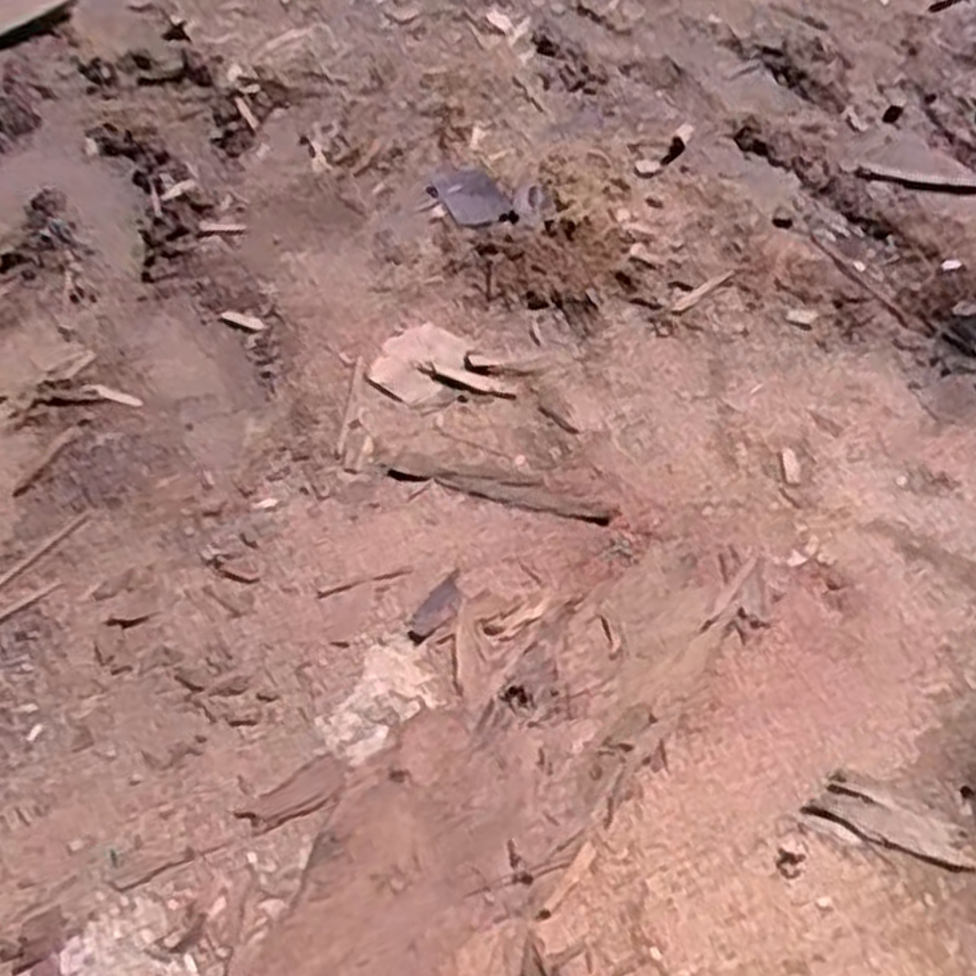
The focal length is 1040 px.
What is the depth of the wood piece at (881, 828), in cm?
151.7
